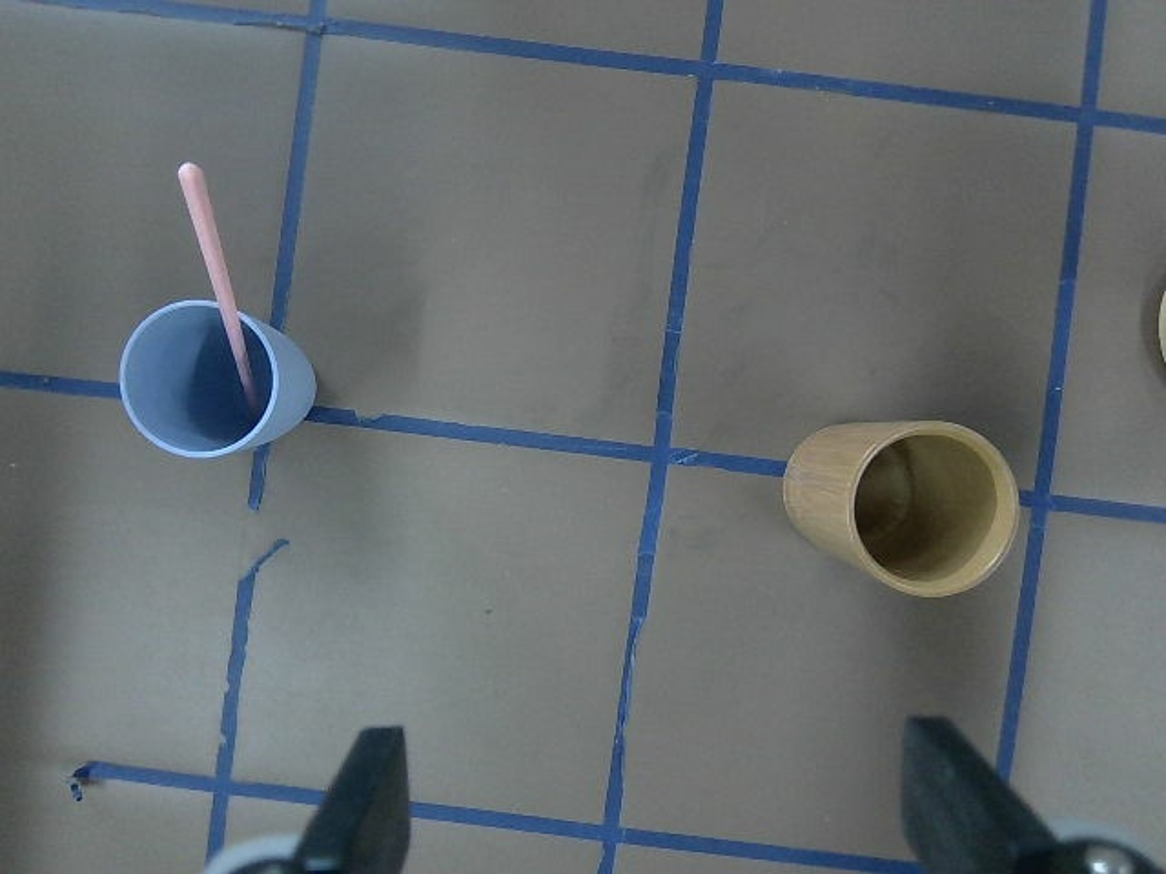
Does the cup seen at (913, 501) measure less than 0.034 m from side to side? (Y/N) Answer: N
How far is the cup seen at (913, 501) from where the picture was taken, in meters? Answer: Close to 0.505 m.
